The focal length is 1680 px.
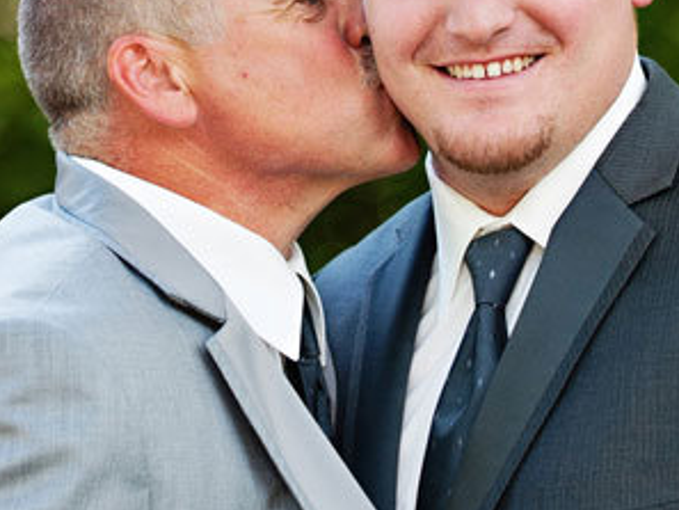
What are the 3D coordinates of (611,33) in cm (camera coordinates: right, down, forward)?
(43, -35, 261)

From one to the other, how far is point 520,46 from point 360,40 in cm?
41

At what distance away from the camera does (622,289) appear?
2406 millimetres

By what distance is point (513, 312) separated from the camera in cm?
257

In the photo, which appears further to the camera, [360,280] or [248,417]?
[360,280]

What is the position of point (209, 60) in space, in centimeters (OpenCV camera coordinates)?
(-22, -32, 279)

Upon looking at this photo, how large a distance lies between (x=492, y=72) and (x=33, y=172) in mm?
5056

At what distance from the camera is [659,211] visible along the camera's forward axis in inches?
96.7

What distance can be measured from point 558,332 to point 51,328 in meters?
0.71

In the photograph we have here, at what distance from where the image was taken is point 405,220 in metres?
3.12

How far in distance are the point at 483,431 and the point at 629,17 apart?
29.3 inches

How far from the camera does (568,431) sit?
2.33 metres

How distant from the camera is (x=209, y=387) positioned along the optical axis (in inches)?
95.7

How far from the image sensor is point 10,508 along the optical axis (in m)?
2.14

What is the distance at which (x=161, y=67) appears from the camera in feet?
9.06

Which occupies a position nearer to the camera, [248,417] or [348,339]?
[248,417]

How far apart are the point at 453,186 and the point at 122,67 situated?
57 centimetres

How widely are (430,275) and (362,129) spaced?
277 millimetres

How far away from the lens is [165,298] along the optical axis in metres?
2.50

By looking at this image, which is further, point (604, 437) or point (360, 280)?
point (360, 280)

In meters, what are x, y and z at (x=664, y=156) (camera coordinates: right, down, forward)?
(0.49, -0.15, 2.52)
